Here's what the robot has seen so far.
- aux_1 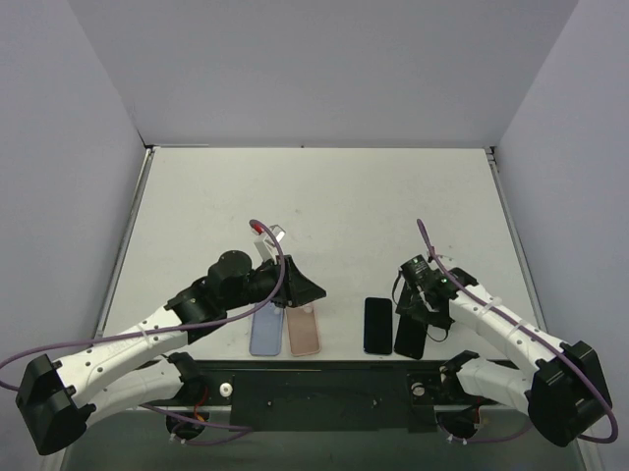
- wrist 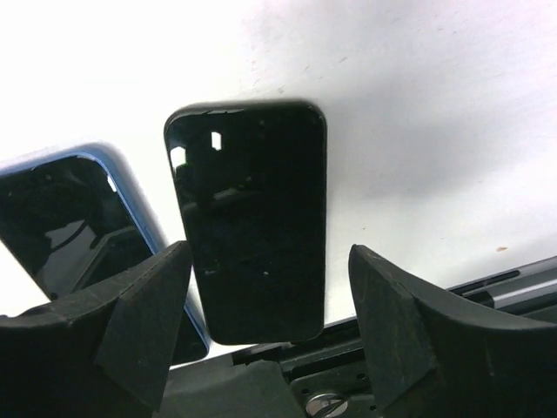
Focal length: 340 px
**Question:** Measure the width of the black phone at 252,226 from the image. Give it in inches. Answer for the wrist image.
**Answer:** 2.8 inches

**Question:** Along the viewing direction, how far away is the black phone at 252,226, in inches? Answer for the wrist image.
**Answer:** 6.8 inches

